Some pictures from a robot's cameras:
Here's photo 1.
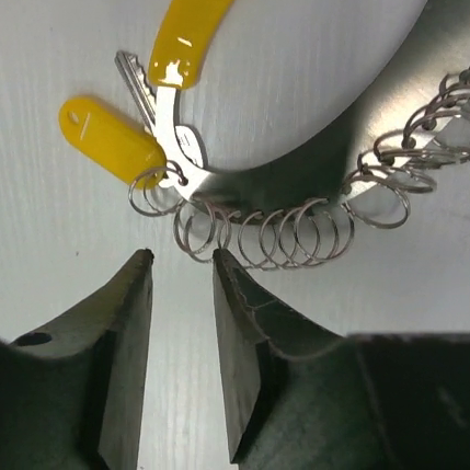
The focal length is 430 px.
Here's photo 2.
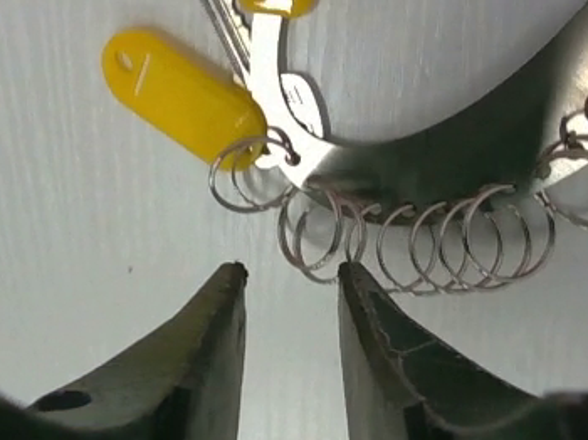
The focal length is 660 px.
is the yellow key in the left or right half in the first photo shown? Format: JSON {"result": "left"}
